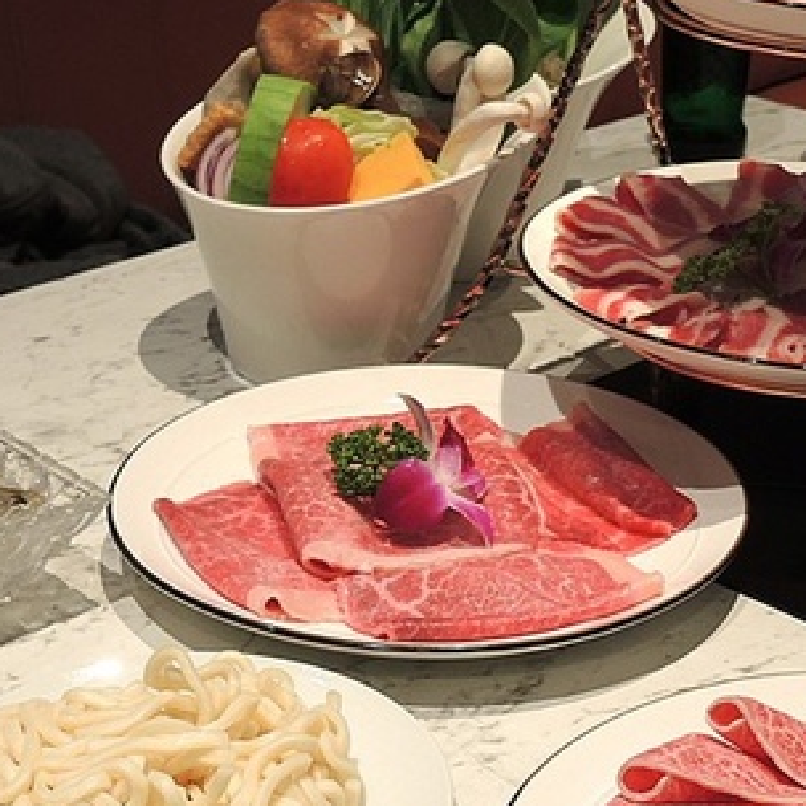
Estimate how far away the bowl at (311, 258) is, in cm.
103.3
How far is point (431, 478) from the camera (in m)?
0.79
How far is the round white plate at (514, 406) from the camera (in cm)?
84.9
